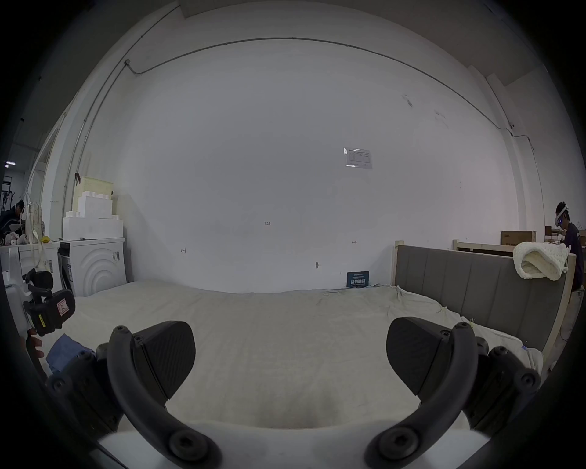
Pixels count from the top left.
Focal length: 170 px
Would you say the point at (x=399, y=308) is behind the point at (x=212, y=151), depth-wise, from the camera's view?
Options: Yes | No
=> No
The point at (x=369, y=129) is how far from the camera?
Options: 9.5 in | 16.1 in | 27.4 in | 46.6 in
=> 46.6 in
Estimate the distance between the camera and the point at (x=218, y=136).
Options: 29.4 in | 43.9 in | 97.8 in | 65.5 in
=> 43.9 in
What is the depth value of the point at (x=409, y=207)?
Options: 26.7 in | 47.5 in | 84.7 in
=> 47.5 in
